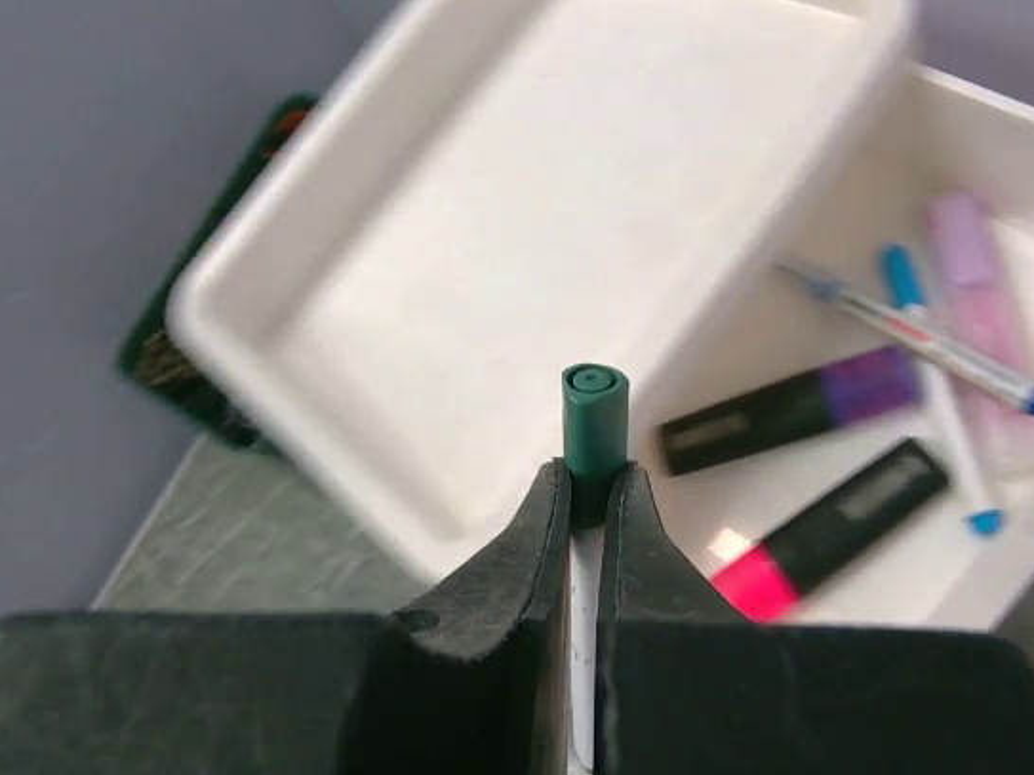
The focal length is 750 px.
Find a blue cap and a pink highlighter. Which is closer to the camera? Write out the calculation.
Blue cap: at (897, 265), depth ≈ 31.7 cm
Pink highlighter: at (1019, 442), depth ≈ 27.5 cm
Compare the depths: 27.5 < 31.7
Closer to the camera: pink highlighter
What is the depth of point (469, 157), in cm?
33.7
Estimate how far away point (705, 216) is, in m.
0.275
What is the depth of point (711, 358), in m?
0.331
